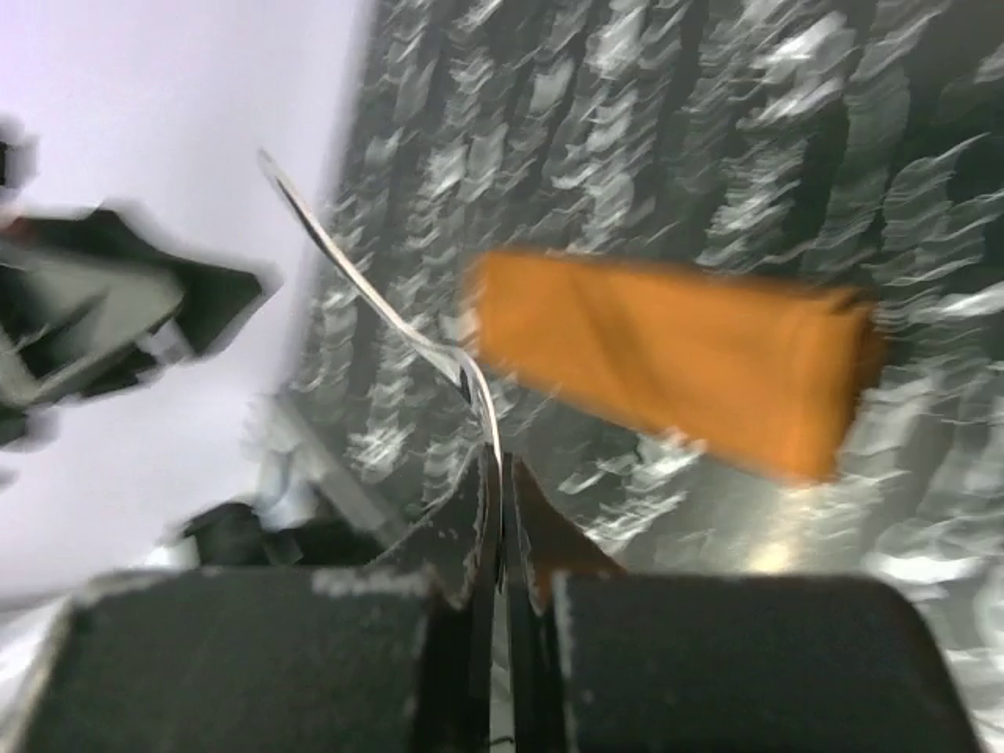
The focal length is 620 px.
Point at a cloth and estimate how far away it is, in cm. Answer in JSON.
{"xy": [747, 364], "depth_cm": 28.8}
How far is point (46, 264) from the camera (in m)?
0.261
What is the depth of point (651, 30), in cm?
36.3
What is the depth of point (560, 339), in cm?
37.4
